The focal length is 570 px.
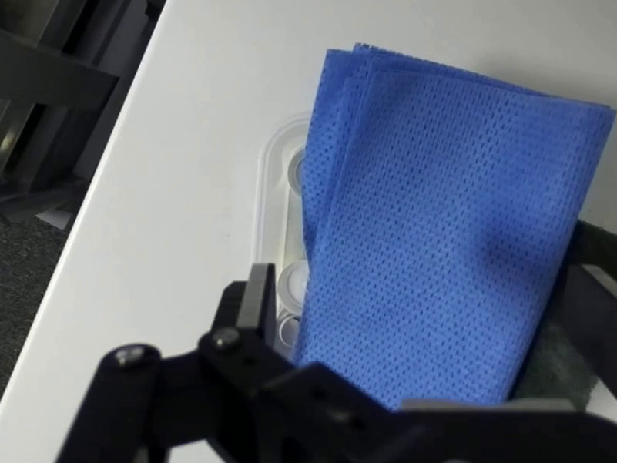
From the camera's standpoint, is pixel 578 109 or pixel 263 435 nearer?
pixel 263 435

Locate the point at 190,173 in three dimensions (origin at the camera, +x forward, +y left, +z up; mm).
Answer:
(312, 65, 32)

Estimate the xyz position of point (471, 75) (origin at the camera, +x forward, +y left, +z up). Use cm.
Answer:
(23.5, -6.9, 6.6)

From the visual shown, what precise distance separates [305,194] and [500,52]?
140 millimetres

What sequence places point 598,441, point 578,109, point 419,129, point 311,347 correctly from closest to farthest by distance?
point 598,441 → point 578,109 → point 419,129 → point 311,347

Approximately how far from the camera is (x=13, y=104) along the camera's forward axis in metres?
0.86

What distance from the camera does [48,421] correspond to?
1.092 feet

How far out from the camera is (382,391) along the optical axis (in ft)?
0.90

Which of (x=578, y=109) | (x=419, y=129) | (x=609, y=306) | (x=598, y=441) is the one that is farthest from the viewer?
(x=419, y=129)

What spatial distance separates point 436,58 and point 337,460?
0.880ft

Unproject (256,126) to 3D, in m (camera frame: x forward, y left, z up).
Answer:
(0.309, 0.029, 0.058)

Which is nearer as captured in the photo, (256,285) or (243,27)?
(256,285)

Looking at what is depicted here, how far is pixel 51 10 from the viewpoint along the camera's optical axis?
82.9 cm

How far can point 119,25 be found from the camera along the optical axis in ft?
3.34

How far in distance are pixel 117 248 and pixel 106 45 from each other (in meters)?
0.82

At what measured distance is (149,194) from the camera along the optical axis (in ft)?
1.03

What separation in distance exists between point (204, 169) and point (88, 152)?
851 mm

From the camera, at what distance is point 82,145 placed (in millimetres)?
1070

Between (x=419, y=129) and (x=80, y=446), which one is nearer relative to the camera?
(x=80, y=446)

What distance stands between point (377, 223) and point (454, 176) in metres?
0.04

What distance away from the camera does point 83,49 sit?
98.9 cm

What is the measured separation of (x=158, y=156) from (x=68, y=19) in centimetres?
73.4

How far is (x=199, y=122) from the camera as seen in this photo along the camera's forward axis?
1.008 ft
